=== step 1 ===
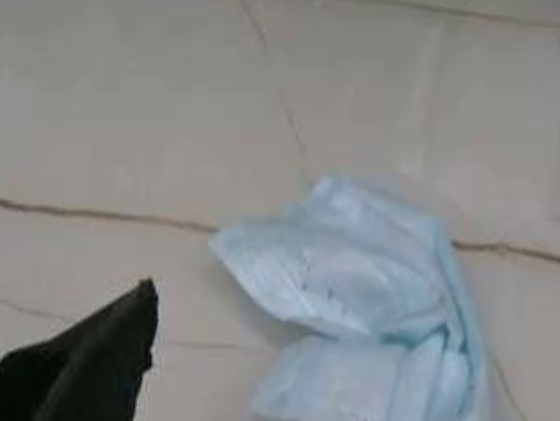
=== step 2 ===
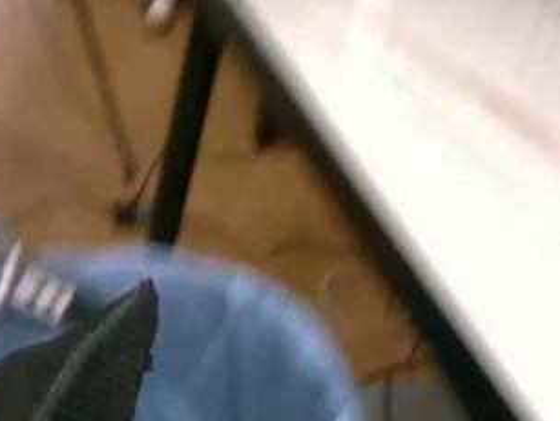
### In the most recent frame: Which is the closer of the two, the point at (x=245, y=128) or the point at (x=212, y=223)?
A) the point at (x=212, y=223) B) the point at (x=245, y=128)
A

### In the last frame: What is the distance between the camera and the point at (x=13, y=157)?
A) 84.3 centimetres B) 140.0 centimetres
B

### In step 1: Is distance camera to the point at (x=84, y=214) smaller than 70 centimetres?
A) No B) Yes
B

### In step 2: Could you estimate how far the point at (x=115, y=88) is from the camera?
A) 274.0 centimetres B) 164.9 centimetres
B

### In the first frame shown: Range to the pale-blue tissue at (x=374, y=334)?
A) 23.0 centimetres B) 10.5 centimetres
A

